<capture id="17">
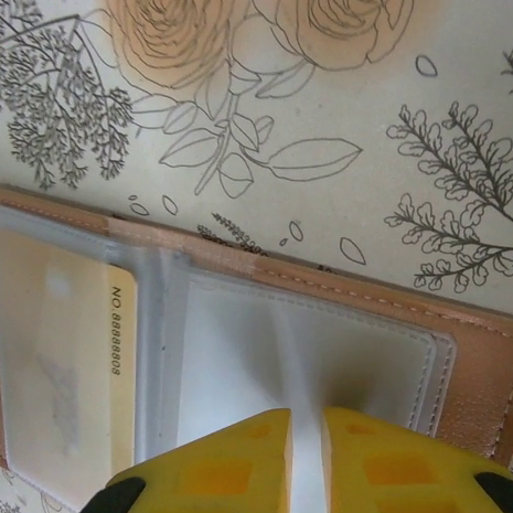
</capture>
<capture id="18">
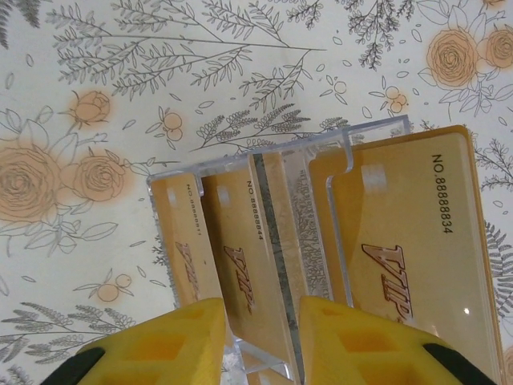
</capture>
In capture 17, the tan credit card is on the left.
